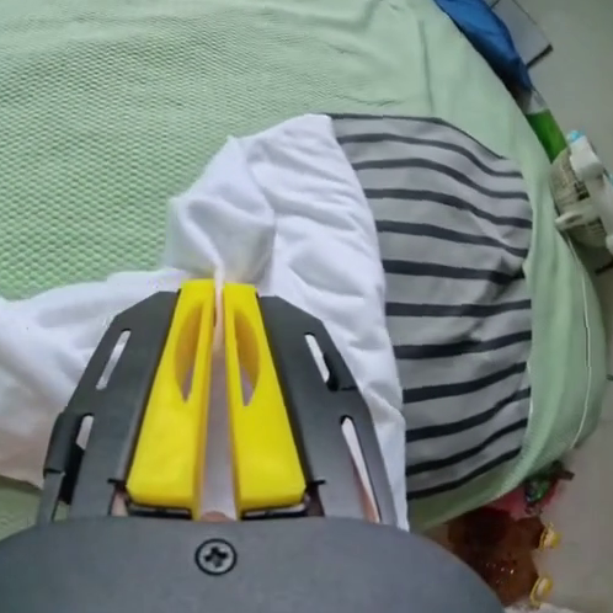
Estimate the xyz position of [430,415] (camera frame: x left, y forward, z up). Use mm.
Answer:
(-110, 288, -93)

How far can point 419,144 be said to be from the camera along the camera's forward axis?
1.108 ft

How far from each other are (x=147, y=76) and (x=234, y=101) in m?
0.101

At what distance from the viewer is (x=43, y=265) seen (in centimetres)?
21.1

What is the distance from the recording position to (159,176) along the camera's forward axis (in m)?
0.269

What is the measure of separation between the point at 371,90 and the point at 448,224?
260 millimetres

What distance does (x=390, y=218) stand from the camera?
0.995 feet

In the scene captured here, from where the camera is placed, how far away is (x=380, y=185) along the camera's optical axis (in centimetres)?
31.5

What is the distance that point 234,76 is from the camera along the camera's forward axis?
1.117 feet

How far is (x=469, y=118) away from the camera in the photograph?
580 mm

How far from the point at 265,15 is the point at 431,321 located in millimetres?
474

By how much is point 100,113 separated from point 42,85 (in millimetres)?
79

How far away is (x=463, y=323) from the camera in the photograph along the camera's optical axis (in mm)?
301

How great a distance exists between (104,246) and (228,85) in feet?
0.782

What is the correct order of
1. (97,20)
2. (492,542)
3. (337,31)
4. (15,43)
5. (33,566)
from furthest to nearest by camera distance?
(492,542) > (337,31) > (97,20) > (15,43) > (33,566)

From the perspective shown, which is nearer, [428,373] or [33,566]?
[33,566]

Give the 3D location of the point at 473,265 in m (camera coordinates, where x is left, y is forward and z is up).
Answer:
(-0.166, 0.324, 0.038)

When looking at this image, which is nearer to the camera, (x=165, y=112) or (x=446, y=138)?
(x=165, y=112)

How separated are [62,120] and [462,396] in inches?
17.93

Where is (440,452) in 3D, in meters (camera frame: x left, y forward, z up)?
(-0.128, 0.297, -0.133)

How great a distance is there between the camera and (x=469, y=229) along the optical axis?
0.333m

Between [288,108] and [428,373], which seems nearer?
[428,373]

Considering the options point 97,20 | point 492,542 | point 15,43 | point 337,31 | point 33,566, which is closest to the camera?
point 33,566
